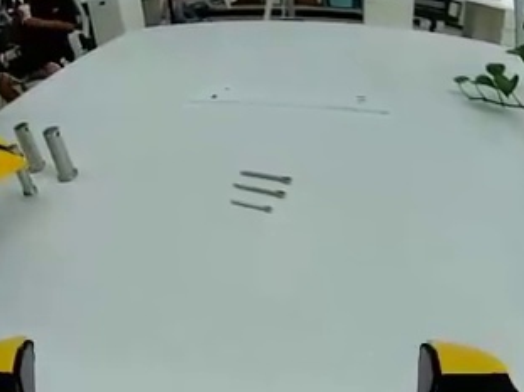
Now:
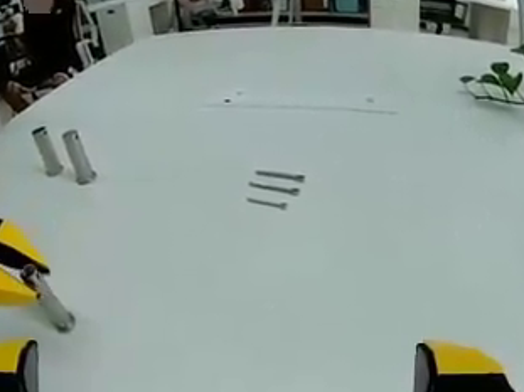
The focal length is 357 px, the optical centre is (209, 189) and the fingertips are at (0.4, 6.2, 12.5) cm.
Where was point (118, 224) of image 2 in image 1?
[100, 224]
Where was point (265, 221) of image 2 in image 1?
[252, 223]
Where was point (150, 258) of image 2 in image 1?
[132, 260]
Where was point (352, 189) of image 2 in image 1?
[342, 192]
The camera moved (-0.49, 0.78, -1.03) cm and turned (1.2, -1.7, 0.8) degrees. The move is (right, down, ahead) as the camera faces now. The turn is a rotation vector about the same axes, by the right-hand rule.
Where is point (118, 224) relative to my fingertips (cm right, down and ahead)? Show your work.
In image 1: (100, 224)
Lens distortion: small
With the camera's turn undone = (100, 224) rotated by (-1.2, 1.7, -0.8) degrees = (112, 233)
Parallax in y = 233 - 224 = 9 px, too small to triangulate
Depth by eye ≈ 34.3 cm
Right of the camera ≈ -8.9 cm
Down from the camera ≈ 3.5 cm
Offset = (right, down, depth) - fingertips = (-8.9, 3.5, 34.3) - (0.4, 6.2, 12.5) = (-9.3, -2.7, 21.8) cm
Is that point where the fingertips would close? no
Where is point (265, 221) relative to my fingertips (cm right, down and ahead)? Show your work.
In image 1: (252, 223)
Lens distortion: small
With the camera's turn undone = (252, 223) rotated by (-1.2, 1.7, -0.8) degrees = (263, 230)
Parallax in y = 230 - 221 = 9 px, too small to triangulate
Depth by eye ≈ 31.6 cm
Right of the camera = (x - centre x) * depth / focal length = (265 - 209) * 31.6 / 357 = 5.0 cm
Down from the camera = (y - centre y) * depth / focal length = (221 - 189) * 31.6 / 357 = 2.8 cm
Offset = (right, down, depth) - fingertips = (5.0, 2.8, 31.6) - (0.4, 6.2, 12.5) = (4.6, -3.4, 19.1) cm
Is that point where the fingertips would close? no
